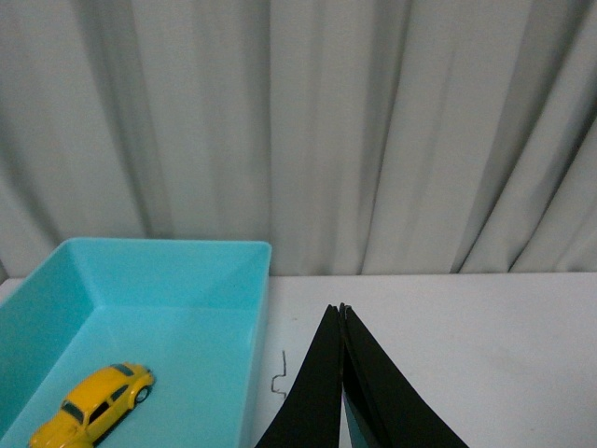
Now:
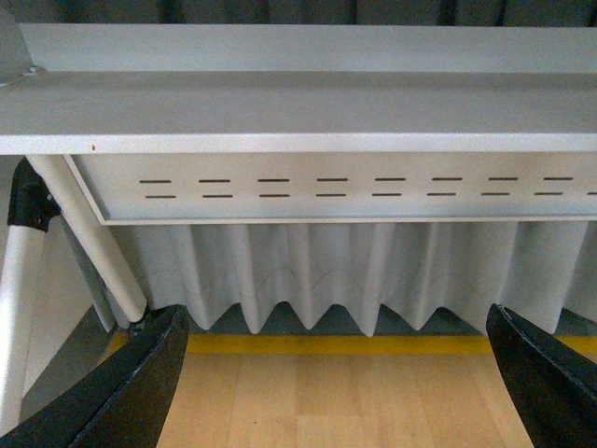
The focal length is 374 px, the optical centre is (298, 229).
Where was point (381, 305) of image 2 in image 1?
hidden
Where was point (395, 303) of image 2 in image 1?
hidden
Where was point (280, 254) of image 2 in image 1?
hidden
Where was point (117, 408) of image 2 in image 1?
on the gripper
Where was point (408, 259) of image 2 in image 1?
hidden
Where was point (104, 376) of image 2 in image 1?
on the gripper
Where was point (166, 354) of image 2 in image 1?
on the gripper
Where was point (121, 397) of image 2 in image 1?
on the gripper
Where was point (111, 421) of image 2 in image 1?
on the gripper
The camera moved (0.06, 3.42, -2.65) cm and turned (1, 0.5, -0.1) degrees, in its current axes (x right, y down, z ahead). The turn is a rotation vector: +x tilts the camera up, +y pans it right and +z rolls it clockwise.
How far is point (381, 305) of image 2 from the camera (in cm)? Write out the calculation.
In image 1: hidden, so can't triangulate
Depth by eye ≈ 84.4 cm
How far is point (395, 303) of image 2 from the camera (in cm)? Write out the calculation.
In image 1: hidden, so can't triangulate
Depth by eye ≈ 81.8 cm
